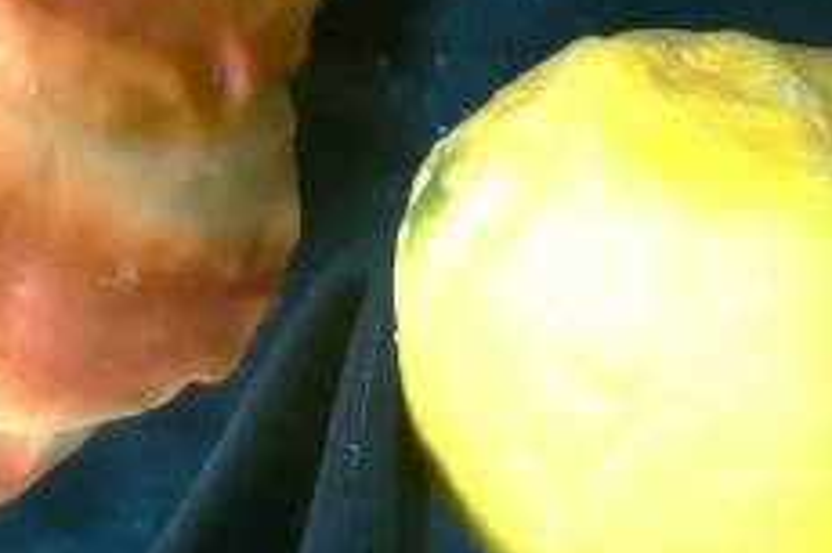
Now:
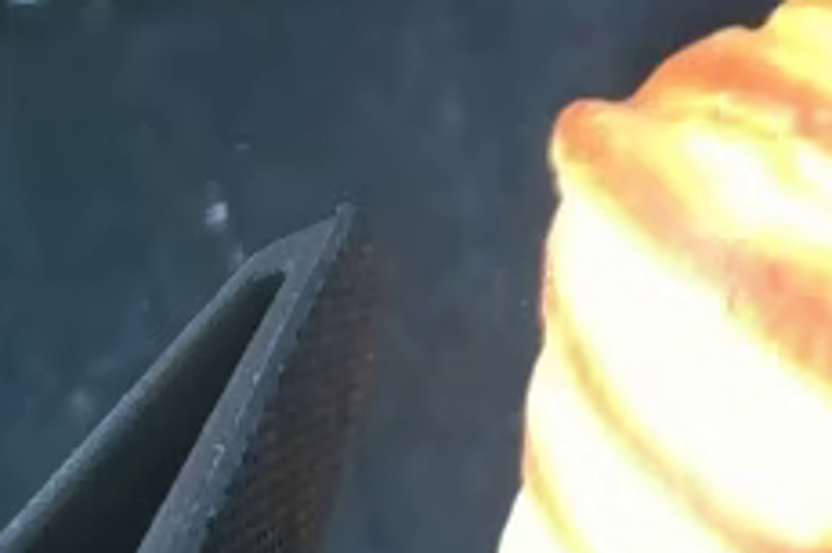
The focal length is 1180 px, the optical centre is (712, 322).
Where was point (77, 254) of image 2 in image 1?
out of view
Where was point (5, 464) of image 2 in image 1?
out of view
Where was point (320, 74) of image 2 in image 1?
out of view
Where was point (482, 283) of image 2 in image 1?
out of view
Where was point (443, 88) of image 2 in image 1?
out of view
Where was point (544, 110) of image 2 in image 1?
out of view
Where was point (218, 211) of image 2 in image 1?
out of view
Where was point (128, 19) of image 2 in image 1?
out of view
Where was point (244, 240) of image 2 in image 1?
out of view
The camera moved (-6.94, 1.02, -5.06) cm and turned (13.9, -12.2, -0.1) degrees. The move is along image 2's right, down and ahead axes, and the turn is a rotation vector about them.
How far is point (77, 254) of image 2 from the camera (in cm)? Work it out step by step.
Same point in image 1: out of view, so can't triangulate
Estimated depth ≈ 23.3 cm
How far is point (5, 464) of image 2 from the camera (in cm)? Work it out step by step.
Same point in image 1: out of view, so can't triangulate
Estimated depth ≈ 24.9 cm
